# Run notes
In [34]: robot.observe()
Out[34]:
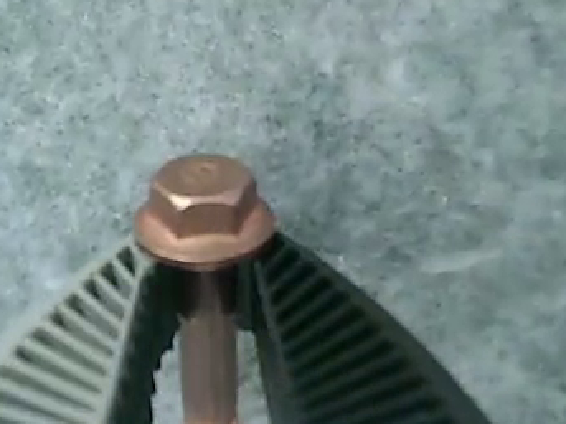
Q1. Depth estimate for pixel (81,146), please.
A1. 0.154 m

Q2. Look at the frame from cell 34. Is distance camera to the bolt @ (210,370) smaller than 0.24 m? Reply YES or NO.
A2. YES

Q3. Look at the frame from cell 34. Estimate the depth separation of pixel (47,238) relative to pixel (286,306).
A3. 0.047 m

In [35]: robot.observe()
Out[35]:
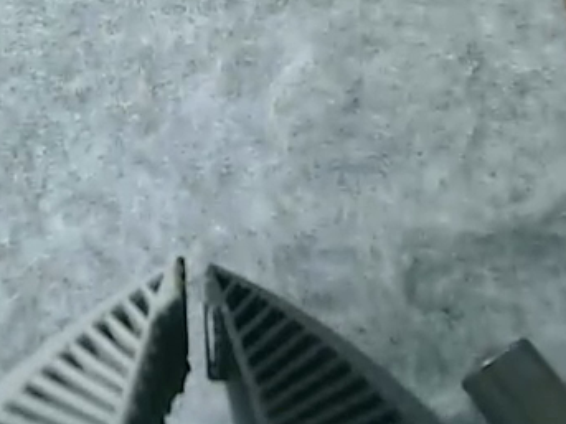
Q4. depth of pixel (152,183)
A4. 0.192 m

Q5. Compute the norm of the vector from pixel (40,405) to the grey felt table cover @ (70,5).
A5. 0.151 m

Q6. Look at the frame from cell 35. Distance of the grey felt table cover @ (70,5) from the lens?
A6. 0.213 m

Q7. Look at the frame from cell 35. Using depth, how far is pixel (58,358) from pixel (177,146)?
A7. 0.102 m

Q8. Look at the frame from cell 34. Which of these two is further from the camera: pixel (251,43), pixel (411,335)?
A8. Pixel (251,43)

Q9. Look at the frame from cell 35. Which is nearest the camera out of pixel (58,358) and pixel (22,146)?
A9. Pixel (58,358)

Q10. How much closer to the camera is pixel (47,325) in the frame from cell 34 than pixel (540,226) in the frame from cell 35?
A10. 0.080 m

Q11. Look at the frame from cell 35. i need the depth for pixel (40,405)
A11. 0.091 m

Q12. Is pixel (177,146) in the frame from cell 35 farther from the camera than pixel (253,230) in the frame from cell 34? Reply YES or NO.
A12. YES

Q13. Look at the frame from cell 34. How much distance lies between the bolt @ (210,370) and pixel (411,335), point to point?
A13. 0.043 m

